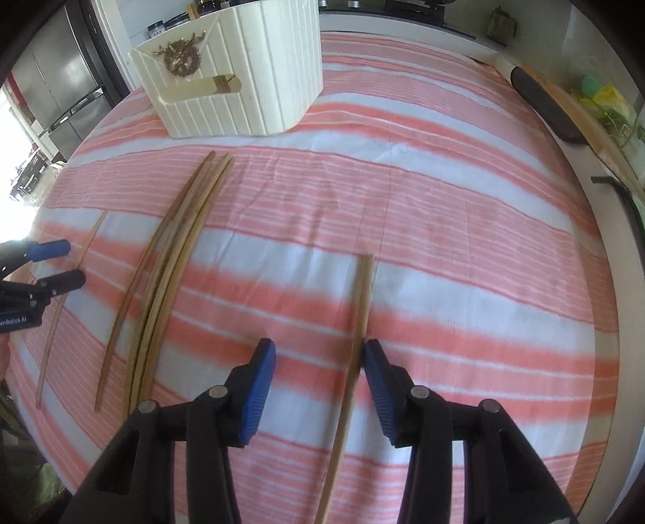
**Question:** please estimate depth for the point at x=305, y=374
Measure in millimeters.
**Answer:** 119 millimeters

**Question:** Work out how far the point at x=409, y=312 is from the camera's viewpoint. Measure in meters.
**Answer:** 0.127 meters

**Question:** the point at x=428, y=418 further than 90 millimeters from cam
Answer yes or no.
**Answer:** no

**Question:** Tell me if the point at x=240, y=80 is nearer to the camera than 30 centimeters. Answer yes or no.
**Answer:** yes

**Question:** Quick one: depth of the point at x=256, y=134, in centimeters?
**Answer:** 18.7 centimeters

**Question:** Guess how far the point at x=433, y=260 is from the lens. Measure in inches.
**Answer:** 5.4 inches

